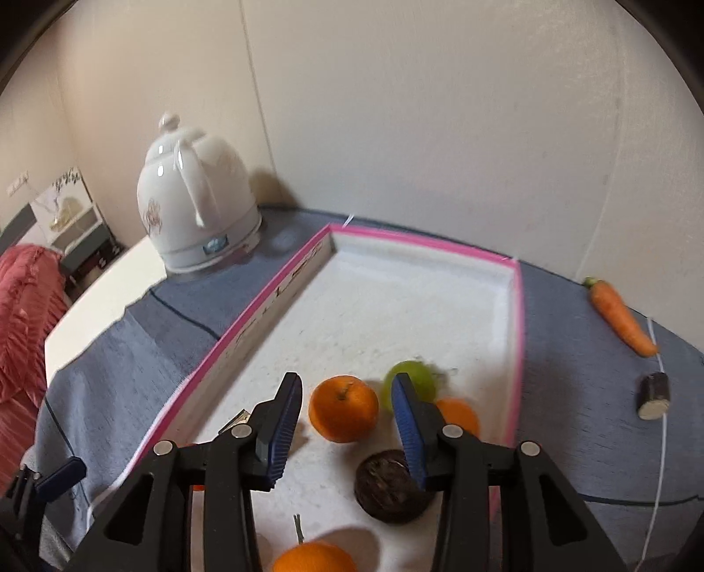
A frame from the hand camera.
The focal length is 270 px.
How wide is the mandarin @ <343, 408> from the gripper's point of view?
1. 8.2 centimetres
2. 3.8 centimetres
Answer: 2
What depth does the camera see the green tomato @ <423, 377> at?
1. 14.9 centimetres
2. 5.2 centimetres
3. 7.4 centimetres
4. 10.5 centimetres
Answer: 1
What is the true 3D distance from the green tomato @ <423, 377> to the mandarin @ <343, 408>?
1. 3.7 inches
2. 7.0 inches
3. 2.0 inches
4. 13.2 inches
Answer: 3
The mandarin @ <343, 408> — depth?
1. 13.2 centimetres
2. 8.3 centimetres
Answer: 1
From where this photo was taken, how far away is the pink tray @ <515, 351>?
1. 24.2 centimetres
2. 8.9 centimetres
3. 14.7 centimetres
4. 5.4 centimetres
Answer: 3
